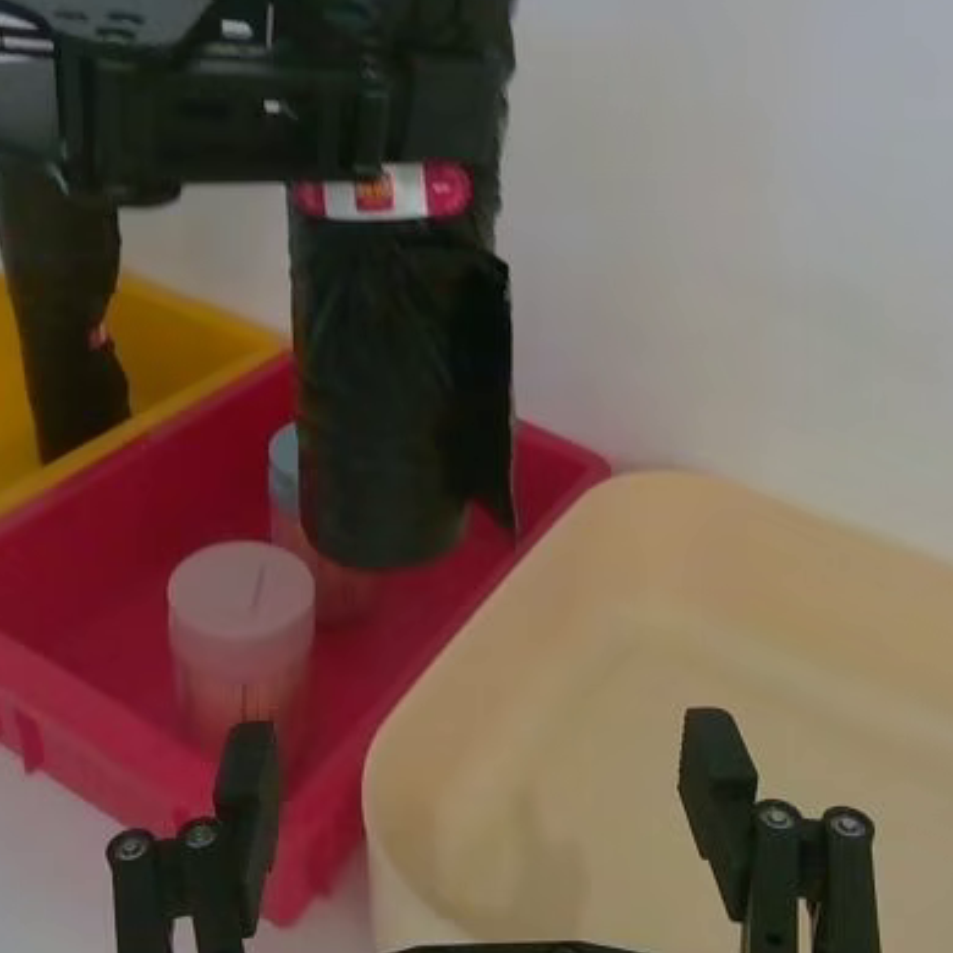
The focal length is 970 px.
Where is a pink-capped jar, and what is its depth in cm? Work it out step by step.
Position in the image: (243, 599)
Endpoints: (172, 647), (311, 647)
Span in pixels = 311 − 172 = 139 px
Real span ≈ 4.6 cm
Distance = focal length × real span ÷ span in pixels = 970 × 4.6 ÷ 139 = 32.1 cm
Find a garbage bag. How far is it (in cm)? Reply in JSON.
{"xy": [399, 301], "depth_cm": 19.8}
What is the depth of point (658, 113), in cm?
36.7
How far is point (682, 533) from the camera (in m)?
0.430
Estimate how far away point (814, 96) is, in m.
0.337
